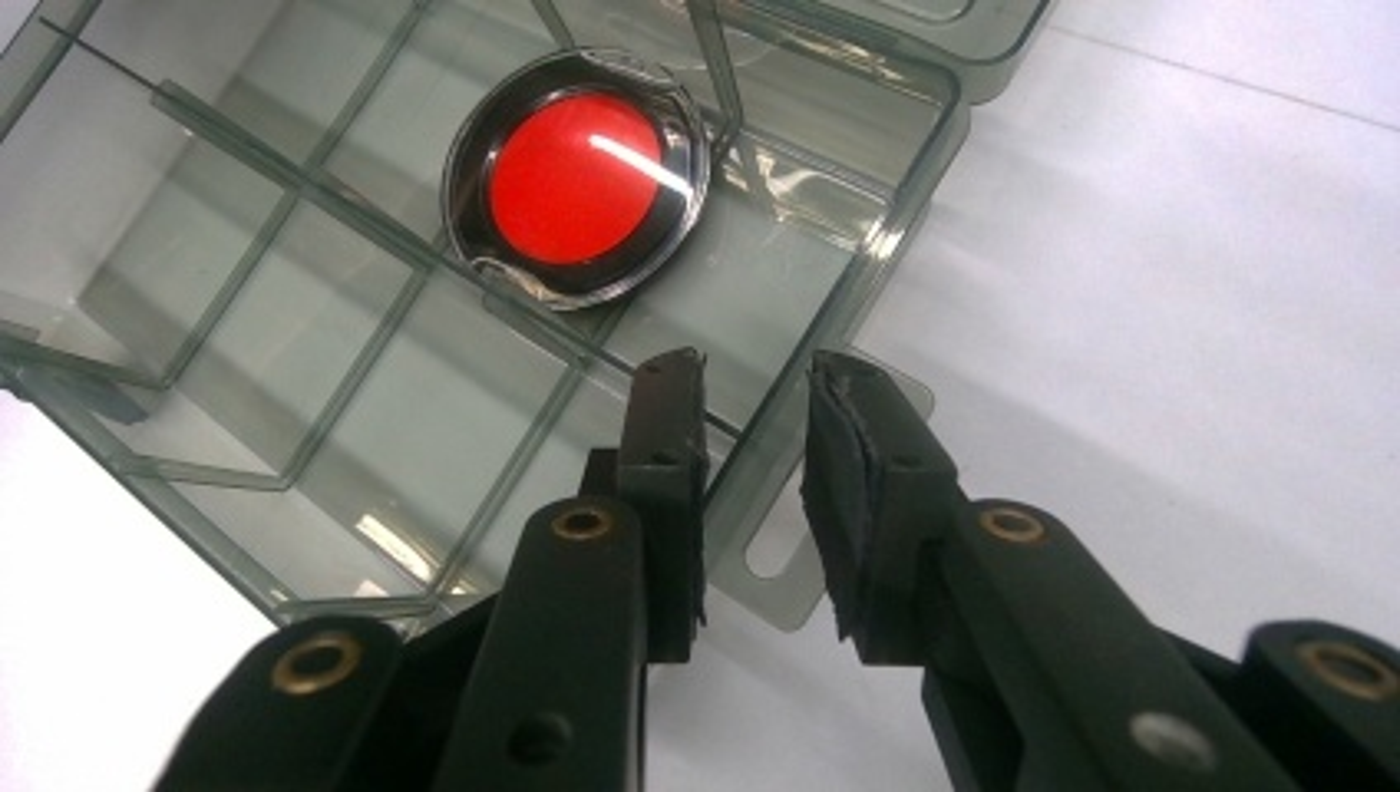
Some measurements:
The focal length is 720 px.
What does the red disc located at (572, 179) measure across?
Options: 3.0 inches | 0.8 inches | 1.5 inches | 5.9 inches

1.5 inches

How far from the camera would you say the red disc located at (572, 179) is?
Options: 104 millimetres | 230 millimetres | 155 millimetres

155 millimetres

